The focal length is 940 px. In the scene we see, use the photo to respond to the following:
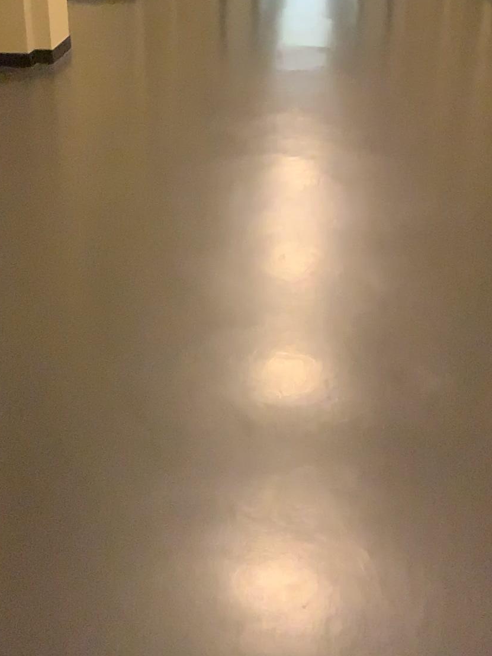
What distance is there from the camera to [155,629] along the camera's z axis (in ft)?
6.02

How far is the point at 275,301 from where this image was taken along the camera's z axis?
3.10m

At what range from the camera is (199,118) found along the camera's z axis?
4848mm

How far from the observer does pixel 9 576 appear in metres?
1.94

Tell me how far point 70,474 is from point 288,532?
54 centimetres

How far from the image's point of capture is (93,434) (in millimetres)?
2404

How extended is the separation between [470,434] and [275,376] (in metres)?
0.55

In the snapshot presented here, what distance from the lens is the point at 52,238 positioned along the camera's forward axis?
353cm

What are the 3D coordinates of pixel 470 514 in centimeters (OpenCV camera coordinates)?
(50, 41, 217)

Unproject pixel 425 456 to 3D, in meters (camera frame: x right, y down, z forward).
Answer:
(0.44, 0.31, 2.36)

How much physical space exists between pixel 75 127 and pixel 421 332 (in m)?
2.50

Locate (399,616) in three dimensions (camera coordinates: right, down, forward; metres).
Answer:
(0.30, 0.56, 1.89)

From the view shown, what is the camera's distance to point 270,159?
4.35 metres

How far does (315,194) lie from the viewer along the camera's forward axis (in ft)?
13.0

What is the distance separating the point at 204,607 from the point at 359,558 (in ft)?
1.17

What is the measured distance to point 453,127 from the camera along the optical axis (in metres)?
4.81
